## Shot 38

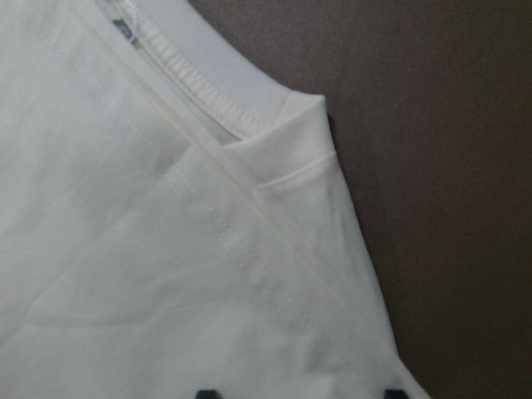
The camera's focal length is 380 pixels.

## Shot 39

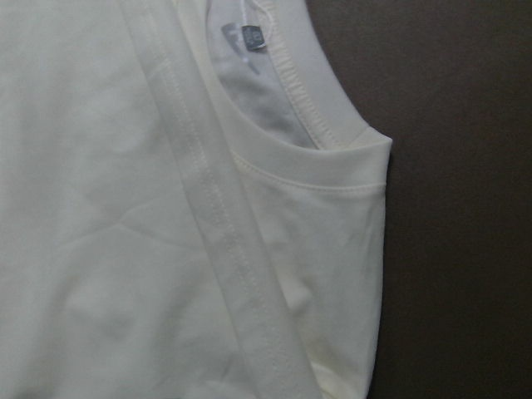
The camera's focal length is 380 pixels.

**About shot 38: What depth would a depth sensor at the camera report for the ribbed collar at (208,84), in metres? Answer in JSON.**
{"answer_m": 0.165}

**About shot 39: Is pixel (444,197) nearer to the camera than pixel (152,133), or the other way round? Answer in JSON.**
{"answer": "pixel (444,197)"}

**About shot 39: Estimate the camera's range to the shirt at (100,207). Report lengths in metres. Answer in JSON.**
{"answer_m": 0.242}

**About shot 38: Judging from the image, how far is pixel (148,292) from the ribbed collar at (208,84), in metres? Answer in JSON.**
{"answer_m": 0.093}

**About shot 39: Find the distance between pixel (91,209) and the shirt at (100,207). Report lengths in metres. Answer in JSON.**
{"answer_m": 0.007}

